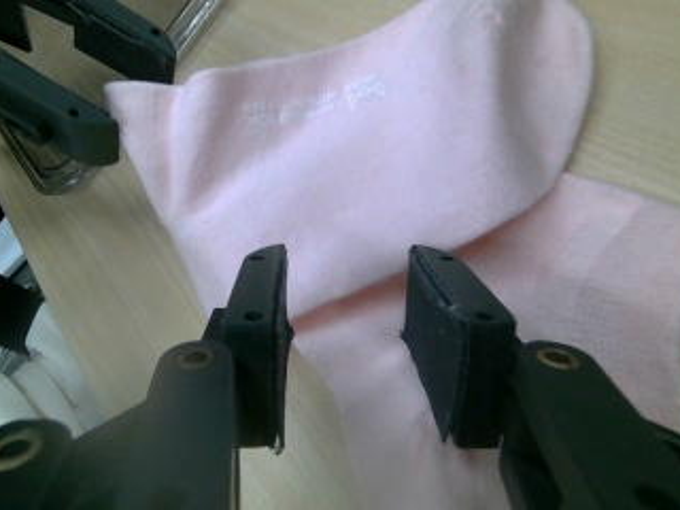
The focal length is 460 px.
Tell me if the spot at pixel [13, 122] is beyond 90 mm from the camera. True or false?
True
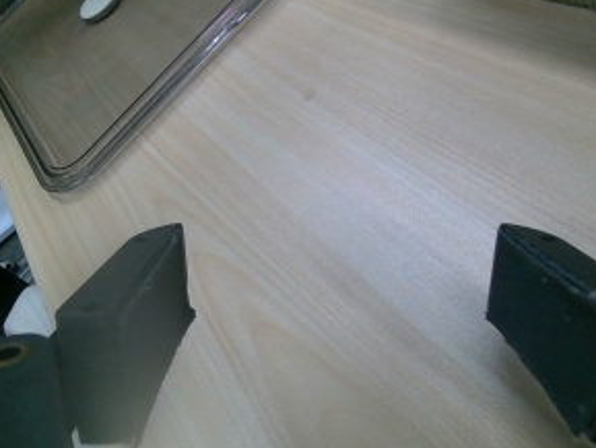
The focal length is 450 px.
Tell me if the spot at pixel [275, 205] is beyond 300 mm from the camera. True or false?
False
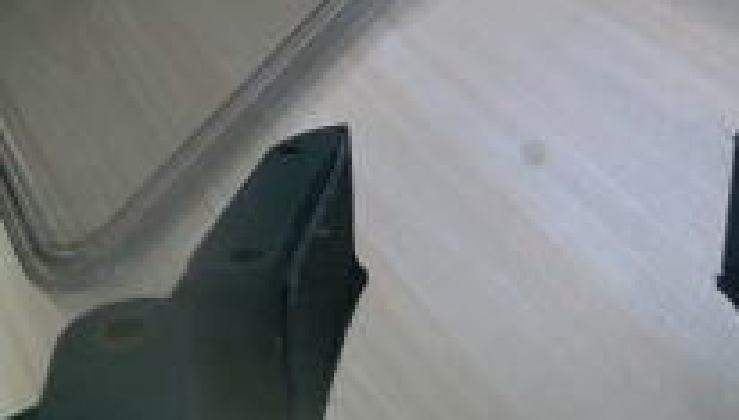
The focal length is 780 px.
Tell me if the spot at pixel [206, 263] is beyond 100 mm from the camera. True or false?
False
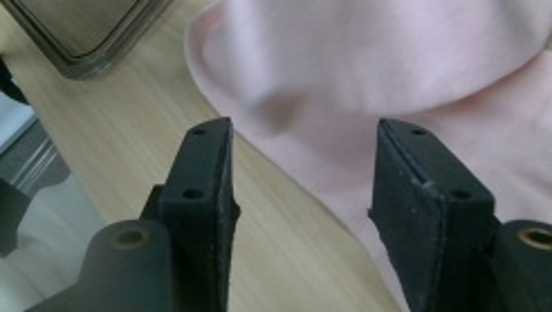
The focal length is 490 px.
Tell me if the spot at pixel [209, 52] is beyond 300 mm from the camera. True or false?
False
